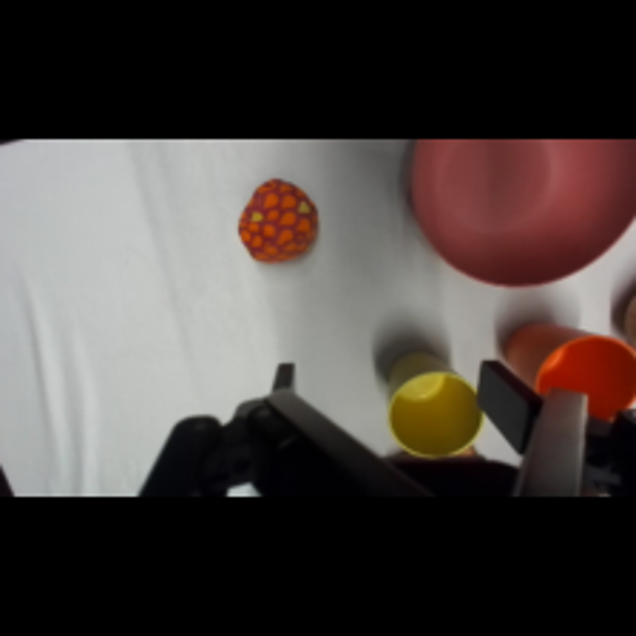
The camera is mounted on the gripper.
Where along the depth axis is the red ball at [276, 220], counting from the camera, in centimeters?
28.6 cm
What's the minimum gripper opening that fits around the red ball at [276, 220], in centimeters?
6.5 cm
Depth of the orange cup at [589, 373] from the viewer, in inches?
12.3 in
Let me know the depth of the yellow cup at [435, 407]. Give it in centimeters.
34.3 cm
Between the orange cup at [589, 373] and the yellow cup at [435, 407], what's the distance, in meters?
0.138 m
